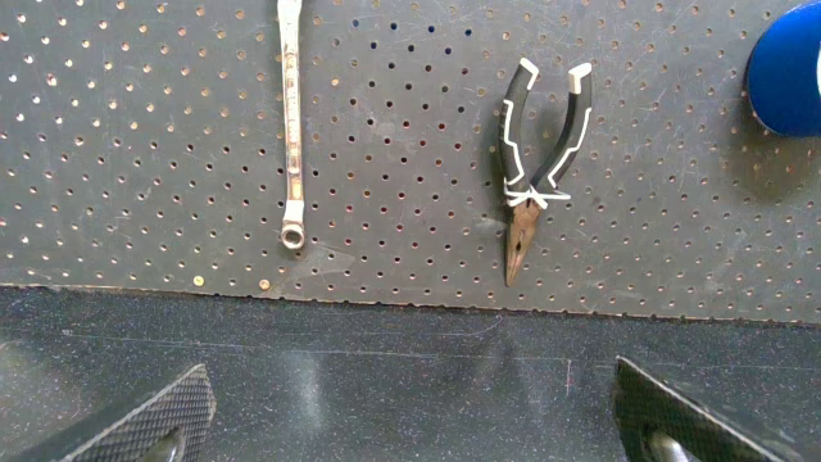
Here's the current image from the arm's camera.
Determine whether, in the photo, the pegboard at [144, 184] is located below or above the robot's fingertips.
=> The pegboard at [144, 184] appears above the robot's fingertips in the photo.
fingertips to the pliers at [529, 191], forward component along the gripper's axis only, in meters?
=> Close to 0.203 meters.
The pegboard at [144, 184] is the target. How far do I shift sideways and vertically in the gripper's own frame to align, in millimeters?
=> The gripper should go 204 millimeters left and 30 millimeters down.
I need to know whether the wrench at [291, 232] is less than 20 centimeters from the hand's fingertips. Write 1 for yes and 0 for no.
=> 0
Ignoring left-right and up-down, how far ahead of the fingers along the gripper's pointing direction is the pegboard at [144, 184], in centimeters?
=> Approx. 20.5 centimeters.
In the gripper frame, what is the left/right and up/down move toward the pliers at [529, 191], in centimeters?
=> To center the pliers at [529, 191] on the tool axis, the gripper moves 7.4 centimeters right and 2.9 centimeters down.
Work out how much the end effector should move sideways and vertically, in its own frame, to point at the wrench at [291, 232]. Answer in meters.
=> To center the wrench at [291, 232] on the tool axis, the gripper moves 0.098 meters left and 0.068 meters down.
